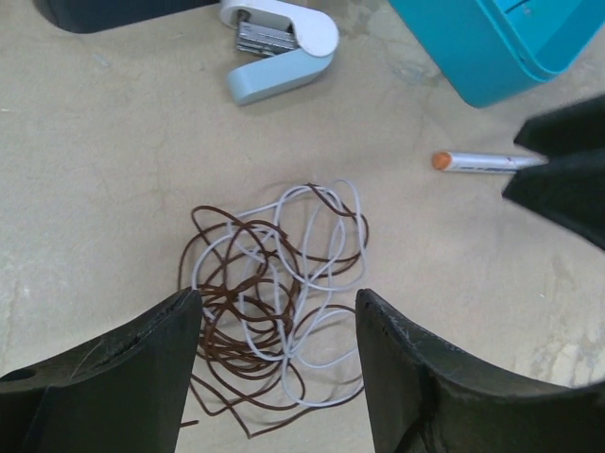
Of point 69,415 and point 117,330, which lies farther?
point 117,330

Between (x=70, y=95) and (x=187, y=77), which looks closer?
(x=70, y=95)

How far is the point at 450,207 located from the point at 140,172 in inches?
8.05

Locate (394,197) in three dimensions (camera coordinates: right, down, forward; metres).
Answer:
(0.061, -0.019, 0.272)

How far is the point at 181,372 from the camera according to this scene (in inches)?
4.73

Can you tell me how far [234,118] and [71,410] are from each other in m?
0.198

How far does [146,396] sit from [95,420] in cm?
2.4

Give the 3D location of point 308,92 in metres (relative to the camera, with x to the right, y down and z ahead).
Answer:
(0.004, -0.083, 0.254)

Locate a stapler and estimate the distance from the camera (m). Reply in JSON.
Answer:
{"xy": [279, 48], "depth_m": 0.228}

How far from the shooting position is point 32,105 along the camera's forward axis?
0.202m

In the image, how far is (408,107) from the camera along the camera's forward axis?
27.9 centimetres

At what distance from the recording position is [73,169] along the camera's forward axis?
20.7 centimetres

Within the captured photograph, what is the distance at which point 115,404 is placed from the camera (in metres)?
0.077

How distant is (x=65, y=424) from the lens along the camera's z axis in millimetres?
60

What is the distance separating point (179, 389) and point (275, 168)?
0.498 ft

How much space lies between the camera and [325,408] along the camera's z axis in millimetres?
248

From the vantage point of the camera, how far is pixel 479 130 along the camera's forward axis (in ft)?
0.981

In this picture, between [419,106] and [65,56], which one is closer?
[65,56]
